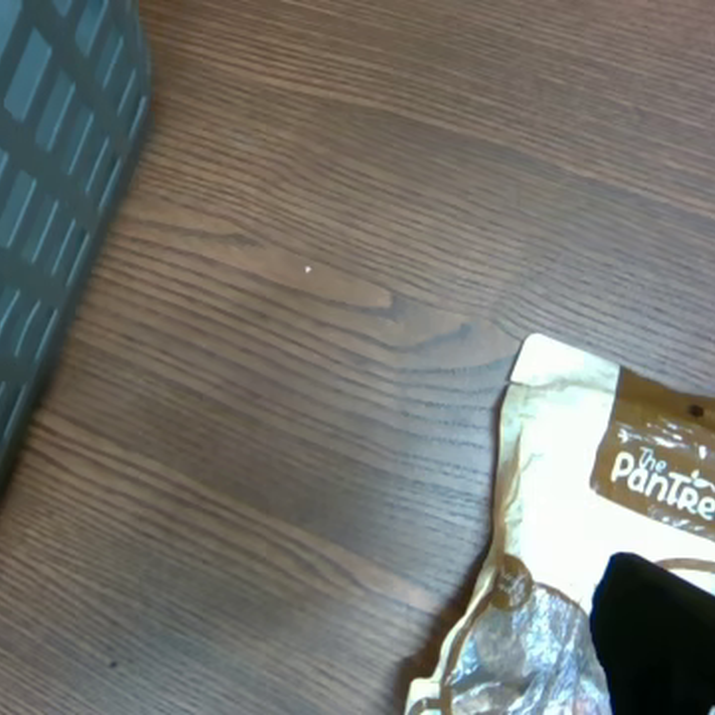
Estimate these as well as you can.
to reach the snack bag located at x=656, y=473 do the jaws go right? (Y/N)
Y

how far do I still have to push forward to be even with the snack bag
[cm] Leave out the unit.
15.4

